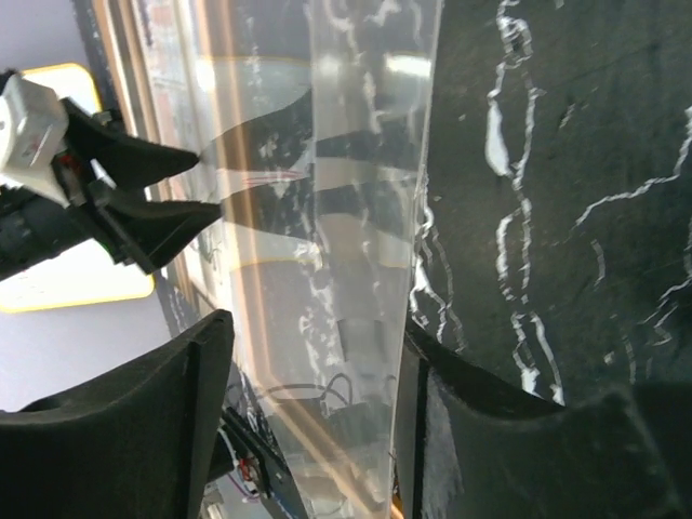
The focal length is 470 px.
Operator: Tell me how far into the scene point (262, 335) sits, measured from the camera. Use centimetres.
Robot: 44.1
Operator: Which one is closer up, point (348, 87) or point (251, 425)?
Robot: point (348, 87)
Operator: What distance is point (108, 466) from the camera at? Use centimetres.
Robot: 6.4
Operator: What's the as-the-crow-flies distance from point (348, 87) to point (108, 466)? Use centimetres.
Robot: 21.1
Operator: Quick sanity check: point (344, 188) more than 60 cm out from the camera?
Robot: nope
